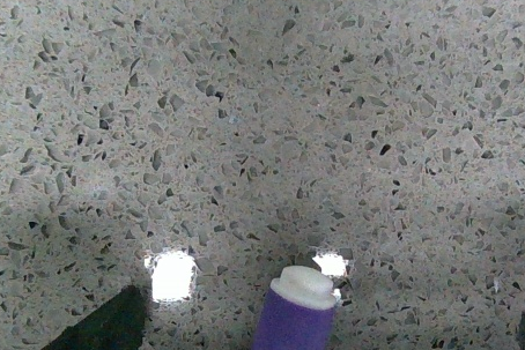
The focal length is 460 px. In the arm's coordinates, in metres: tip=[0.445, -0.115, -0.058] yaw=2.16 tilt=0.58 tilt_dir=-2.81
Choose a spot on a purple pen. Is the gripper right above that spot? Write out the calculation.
Purple pen: pixel (294, 326)
Where the gripper would land: (328, 308)
Offset right in the image ≈ -0.009 m
Offset up in the image ≈ -0.004 m
Image right, in the arm's axes = (cos(yaw), sin(yaw)) = (cos(2.16), sin(2.16)) = (-0.556, 0.831)
Image up, in the arm's axes = (-sin(yaw), cos(yaw)) = (-0.831, -0.556)
Move = offset right × image right + offset up × image up = -0.009 × (-0.556, 0.831) + (-0.004) × (-0.831, -0.556) = (0.008, -0.005) m
New position = tip + move = (0.445, -0.115) + (0.008, -0.005) = (0.453, -0.120) m
Length of the move = √(0.008² + (-0.005)²) = 0.009 m
Lined up (within 0.02 m)? 0.009 < 0.02, so yes
